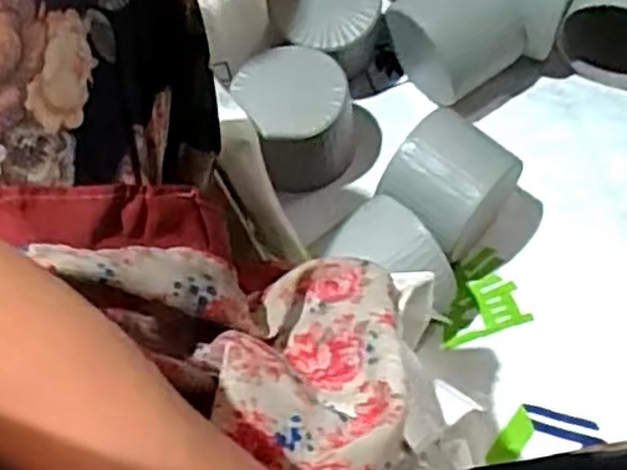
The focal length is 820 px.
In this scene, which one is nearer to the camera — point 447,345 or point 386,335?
point 386,335

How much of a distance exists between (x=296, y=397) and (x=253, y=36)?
592 mm

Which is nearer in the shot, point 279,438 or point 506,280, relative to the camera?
point 279,438

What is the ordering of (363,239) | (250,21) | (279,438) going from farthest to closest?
1. (250,21)
2. (363,239)
3. (279,438)

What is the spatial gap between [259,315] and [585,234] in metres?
0.348

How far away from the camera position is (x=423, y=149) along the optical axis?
2.148ft

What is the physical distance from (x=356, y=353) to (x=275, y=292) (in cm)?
6.9

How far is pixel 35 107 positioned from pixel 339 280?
193 mm

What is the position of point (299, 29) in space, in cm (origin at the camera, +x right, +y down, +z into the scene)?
(-1.4, -21.2, 86.8)

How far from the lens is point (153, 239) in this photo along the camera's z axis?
44.1cm

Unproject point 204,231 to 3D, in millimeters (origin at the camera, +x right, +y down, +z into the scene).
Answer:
(-59, -1, 454)

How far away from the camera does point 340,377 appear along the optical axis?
1.451 ft

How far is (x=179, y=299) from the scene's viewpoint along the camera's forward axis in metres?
0.423

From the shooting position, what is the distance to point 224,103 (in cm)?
69.7

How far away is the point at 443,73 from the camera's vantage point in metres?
0.781

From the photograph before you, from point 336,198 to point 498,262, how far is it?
6.39 inches

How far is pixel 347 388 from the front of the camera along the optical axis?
42.9cm

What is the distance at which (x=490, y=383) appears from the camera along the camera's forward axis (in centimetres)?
65.0

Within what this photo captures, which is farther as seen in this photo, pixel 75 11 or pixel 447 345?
pixel 447 345

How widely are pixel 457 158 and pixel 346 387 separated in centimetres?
28.9

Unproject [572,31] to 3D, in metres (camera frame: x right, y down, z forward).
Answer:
(0.234, -0.184, 0.739)

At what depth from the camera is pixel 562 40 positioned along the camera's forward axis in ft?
2.460

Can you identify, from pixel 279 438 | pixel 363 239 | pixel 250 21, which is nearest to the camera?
pixel 279 438
